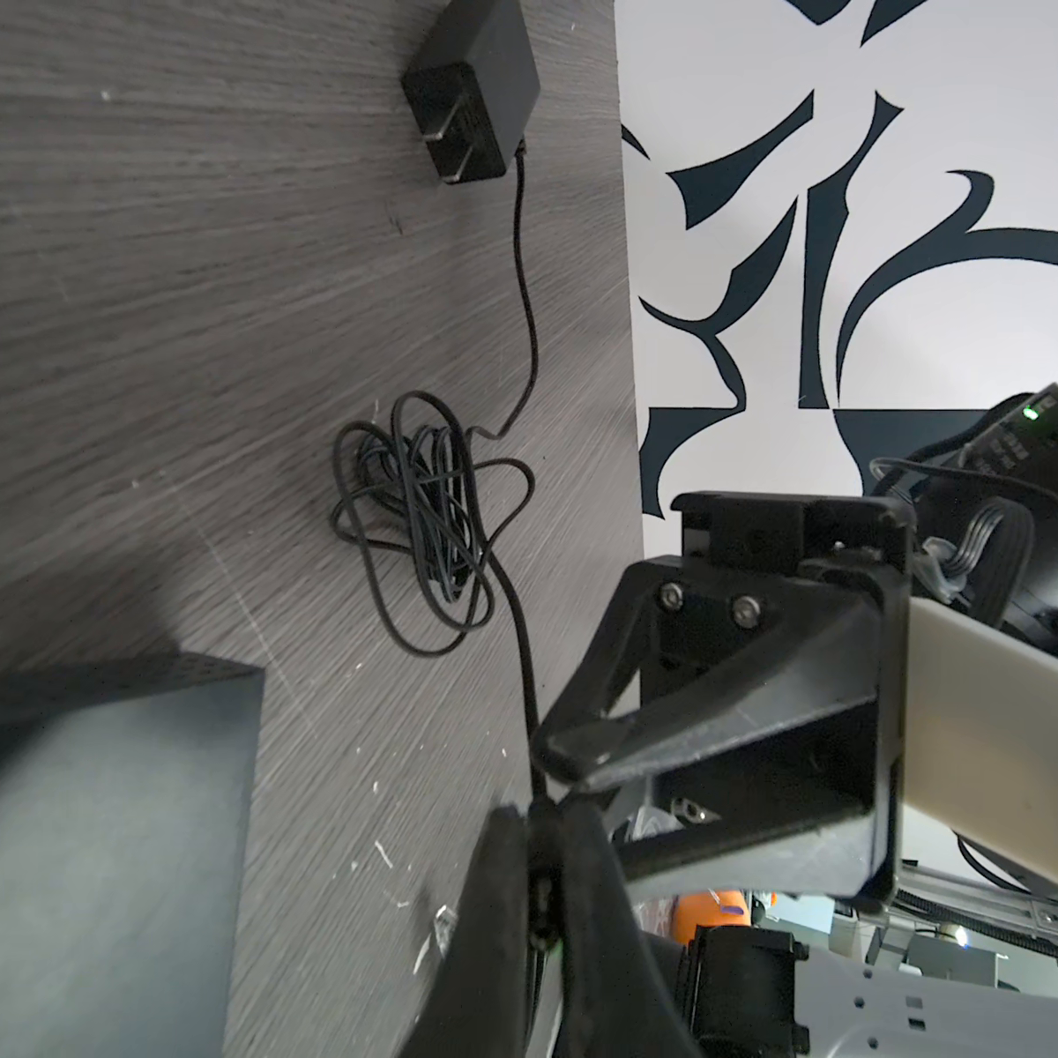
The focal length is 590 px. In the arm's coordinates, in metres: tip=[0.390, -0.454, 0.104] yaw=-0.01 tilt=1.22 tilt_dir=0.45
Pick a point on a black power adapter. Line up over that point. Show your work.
Black power adapter: pixel (473, 82)
Going straight down, the gripper lands at: (254, 779)
Error right in the picture ≈ 0.081 m
Error up in the picture ≈ 0.169 m
Picture right, in the arm's axes = (cos(yaw), sin(yaw)) = (cos(-0.01), sin(-0.01)) = (1.000, -0.010)
Picture up, in the arm's axes = (-sin(yaw), cos(yaw)) = (0.010, 1.000)
Move = error right × picture right + error up × picture up = 0.081 × (1.000, -0.010) + 0.169 × (0.010, 1.000) = (0.083, 0.168) m
Target = tip + move = (0.390, -0.454) + (0.083, 0.168) = (0.473, -0.286) m
Length of the move = √(0.083² + 0.168²) = 0.187 m
Lined up before moving (within 0.02 m)? 0.187 ≥ 0.02, so no
